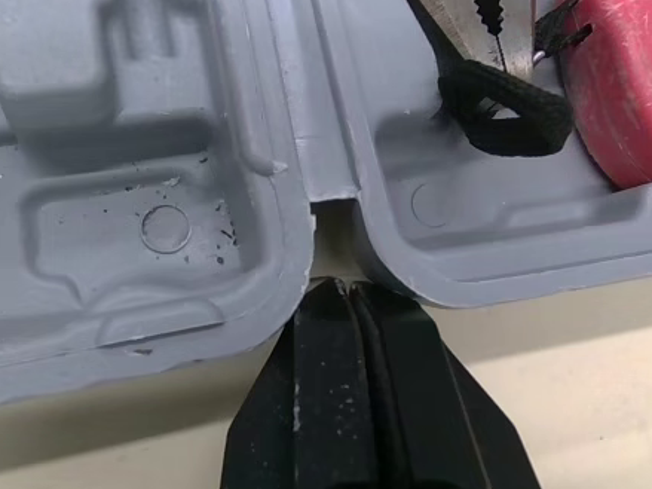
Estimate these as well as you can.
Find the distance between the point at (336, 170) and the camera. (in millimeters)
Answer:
93 millimeters
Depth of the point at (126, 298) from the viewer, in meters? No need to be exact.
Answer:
0.09 meters
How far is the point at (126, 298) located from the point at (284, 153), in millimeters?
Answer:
33 millimeters
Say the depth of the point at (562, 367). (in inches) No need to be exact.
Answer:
5 inches
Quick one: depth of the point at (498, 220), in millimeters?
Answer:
110 millimeters
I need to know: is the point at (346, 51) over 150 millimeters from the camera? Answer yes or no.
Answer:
No
